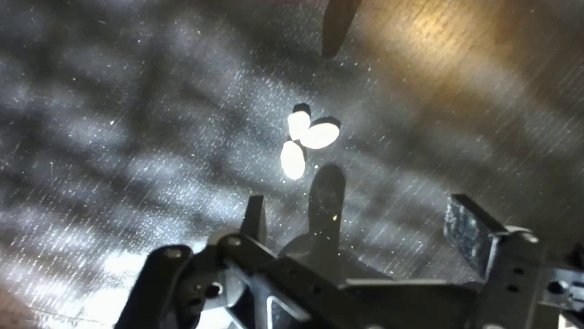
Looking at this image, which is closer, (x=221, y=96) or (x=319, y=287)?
(x=319, y=287)

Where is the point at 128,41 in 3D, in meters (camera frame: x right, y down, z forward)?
(-0.086, -0.065, 0.178)

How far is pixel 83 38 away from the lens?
0.177 m

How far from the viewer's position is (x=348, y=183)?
0.208 meters

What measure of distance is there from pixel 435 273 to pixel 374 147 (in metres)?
0.103

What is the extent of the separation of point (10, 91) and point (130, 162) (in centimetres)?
7.0

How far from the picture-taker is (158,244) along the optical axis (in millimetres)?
215

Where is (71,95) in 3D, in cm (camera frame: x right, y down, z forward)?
(-12.1, -3.8, 18.6)

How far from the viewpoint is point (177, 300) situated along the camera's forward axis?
0.089 m

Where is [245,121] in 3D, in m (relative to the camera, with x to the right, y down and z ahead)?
(-0.027, -0.025, 0.194)

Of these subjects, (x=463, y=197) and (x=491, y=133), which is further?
(x=491, y=133)

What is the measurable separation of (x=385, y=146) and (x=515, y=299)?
130 mm

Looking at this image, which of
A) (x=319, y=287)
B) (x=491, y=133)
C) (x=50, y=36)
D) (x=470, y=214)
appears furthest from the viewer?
(x=491, y=133)

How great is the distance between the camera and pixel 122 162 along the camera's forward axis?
19.8 cm

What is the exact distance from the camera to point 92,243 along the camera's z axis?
0.701 feet

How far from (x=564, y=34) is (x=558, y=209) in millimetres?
109

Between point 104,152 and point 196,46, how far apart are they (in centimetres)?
8.2

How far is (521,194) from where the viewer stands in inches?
8.46

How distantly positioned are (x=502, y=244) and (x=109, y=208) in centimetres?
20.5

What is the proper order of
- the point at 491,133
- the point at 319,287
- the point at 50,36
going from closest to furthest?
the point at 319,287
the point at 50,36
the point at 491,133

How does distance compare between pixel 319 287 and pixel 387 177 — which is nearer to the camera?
pixel 319 287

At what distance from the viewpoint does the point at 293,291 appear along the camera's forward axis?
0.275ft

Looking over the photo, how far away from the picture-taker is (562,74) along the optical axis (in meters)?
0.193
